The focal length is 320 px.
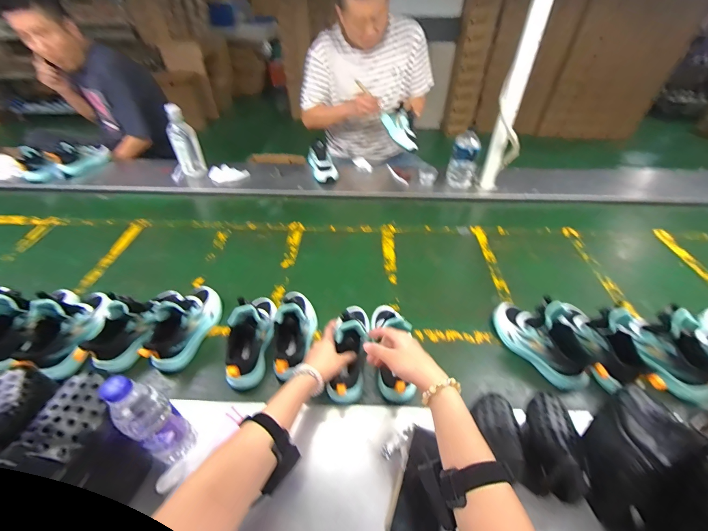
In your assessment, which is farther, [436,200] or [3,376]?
[436,200]

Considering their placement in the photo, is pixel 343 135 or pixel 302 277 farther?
pixel 343 135

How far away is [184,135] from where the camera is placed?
1143 millimetres

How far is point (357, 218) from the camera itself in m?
1.264

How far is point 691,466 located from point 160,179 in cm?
166.9

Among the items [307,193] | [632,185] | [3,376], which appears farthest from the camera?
[632,185]

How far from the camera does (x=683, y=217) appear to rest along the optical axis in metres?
1.060

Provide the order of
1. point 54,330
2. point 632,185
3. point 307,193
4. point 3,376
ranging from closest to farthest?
point 3,376, point 54,330, point 307,193, point 632,185

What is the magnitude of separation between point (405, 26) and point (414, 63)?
0.456 feet

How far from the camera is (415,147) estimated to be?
1.157 metres

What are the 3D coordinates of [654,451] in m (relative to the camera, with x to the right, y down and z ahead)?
(0.399, 0.247, 0.420)

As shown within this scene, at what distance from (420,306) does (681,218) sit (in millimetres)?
984

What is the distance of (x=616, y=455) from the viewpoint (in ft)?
1.526

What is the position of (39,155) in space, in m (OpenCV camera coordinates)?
(-1.131, -0.396, 1.138)

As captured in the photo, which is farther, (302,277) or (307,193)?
(307,193)

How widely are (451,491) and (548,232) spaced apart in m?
0.925

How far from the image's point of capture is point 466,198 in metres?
1.220

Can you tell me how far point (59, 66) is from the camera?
1201 millimetres

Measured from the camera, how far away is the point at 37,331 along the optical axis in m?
0.654

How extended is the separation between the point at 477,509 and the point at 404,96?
1454mm

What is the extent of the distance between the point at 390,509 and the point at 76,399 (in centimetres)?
48.3

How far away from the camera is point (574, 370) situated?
0.638 metres

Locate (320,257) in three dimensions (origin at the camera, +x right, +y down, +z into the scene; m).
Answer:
(-0.101, -0.025, 0.957)
